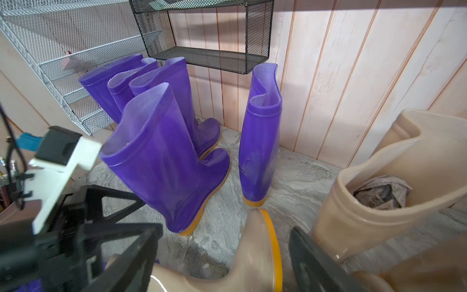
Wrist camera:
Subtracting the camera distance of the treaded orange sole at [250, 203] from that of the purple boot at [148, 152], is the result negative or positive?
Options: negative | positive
negative
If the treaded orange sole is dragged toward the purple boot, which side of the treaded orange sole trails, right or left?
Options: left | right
right
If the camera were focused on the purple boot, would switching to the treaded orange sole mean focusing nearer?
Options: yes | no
no
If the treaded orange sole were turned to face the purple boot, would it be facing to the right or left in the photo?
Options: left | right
left
